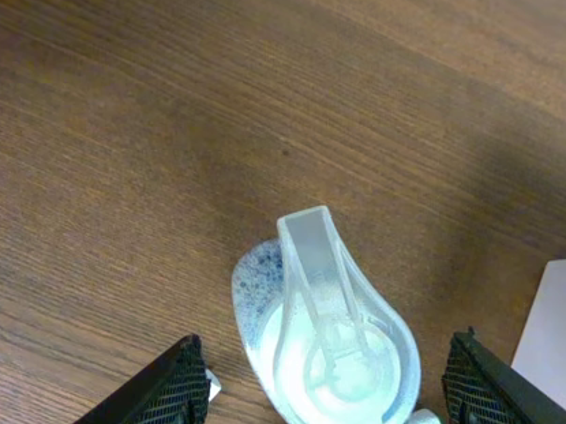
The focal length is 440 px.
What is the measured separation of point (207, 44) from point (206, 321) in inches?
6.92

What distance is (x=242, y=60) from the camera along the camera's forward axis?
0.294m

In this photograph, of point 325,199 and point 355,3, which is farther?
point 355,3

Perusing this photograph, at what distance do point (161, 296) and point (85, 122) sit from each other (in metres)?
0.116

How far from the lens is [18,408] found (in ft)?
0.817

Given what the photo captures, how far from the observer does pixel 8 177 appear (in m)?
0.271

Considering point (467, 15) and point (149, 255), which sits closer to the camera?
point (149, 255)

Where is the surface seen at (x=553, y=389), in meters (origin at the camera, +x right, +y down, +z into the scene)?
(0.142, 0.093, 0.220)

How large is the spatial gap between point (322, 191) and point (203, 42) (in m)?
0.125

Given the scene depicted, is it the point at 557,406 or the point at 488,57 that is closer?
the point at 557,406

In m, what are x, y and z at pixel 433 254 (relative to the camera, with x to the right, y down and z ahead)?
(0.097, 0.027, 0.277)

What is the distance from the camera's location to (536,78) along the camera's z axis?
1.006ft

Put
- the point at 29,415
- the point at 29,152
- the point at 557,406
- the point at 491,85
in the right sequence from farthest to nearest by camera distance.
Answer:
1. the point at 491,85
2. the point at 29,152
3. the point at 29,415
4. the point at 557,406

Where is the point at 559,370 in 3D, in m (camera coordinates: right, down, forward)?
(0.146, 0.084, 0.220)

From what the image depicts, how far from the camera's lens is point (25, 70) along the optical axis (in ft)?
0.930

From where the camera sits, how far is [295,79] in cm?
29.3

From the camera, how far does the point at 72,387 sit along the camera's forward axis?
25.2cm

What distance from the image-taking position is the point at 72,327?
25.8cm

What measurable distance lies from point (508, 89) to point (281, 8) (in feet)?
0.562

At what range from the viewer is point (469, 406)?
7.8 centimetres

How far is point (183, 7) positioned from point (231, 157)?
10.9 cm

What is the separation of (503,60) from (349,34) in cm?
11.7

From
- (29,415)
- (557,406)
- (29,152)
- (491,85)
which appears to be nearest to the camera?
(557,406)
